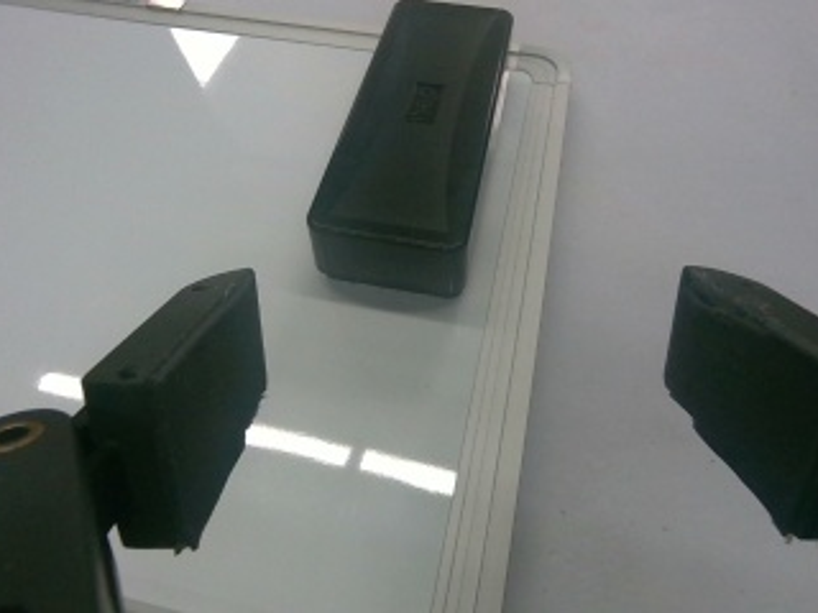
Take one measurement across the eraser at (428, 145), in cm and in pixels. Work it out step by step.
True size ≈ 4.9 cm
Edge pixels: (344, 130), (485, 156)
Size in the image = √((485 − 344)² + (156 − 130)²) = 143 px
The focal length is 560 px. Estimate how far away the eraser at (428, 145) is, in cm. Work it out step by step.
Depth = focal length × true size ÷ size in the image = 560 × 4.9 ÷ 143 = 19.2 cm
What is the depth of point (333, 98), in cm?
24.8
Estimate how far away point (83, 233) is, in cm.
20.9
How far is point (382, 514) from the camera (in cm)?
15.6
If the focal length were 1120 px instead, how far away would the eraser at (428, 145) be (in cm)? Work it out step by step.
Depth = focal length × true size ÷ size in the image = 1120 × 4.9 ÷ 143 = 38.4 cm
